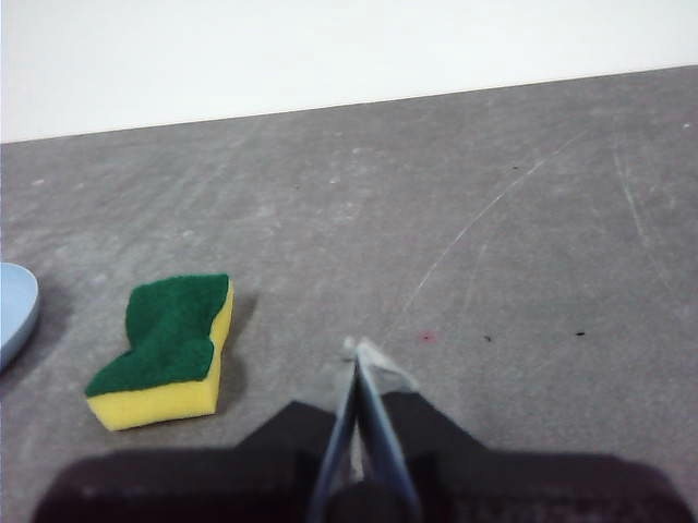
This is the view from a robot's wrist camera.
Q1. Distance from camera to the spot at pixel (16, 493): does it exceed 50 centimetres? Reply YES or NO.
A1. NO

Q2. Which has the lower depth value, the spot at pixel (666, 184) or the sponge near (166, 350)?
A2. The sponge near (166, 350) is closer to the camera.

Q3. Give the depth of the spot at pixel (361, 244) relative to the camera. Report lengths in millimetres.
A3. 415 millimetres or so.

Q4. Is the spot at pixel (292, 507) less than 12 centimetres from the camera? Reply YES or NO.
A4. YES

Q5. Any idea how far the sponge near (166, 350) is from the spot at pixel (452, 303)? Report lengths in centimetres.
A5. The distance is about 18.2 centimetres.

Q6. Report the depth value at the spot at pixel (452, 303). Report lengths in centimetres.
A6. Roughly 33.4 centimetres from the viewpoint.

